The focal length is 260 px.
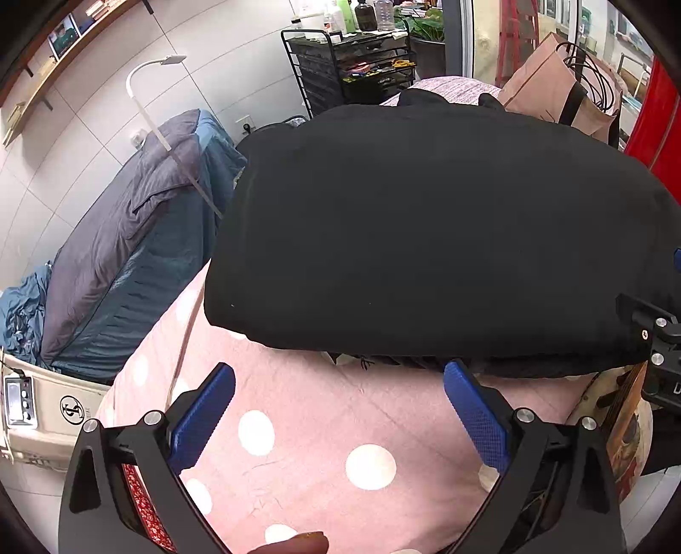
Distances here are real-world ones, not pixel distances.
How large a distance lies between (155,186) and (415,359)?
90.6 centimetres

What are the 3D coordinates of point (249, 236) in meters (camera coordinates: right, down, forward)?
(-0.100, -0.056, 0.275)

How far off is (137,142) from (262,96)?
0.772m

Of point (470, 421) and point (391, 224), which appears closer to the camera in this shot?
point (470, 421)

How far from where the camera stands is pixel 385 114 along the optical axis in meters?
0.268

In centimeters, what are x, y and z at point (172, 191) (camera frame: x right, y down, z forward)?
(-55.9, -31.9, 70.0)

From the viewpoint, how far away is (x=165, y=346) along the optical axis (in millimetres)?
485

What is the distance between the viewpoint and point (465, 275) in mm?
174

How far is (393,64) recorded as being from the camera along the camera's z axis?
2.450ft

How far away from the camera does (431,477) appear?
283 mm

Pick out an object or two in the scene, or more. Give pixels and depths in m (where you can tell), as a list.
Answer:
- pink polka-dot cloth (323,430): 0.355 m
- black wire rack (353,73)
- large black garment (425,230): 0.189 m
- grey-blue duvet (119,247): 0.704 m

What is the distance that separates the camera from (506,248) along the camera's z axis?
162 millimetres

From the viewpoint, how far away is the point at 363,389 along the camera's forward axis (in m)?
0.375

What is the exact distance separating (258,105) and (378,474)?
5.588ft

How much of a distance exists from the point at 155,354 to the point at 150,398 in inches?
4.17

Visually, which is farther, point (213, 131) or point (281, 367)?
point (213, 131)

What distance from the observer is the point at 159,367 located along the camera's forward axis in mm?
464

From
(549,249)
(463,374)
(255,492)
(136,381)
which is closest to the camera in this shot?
(463,374)
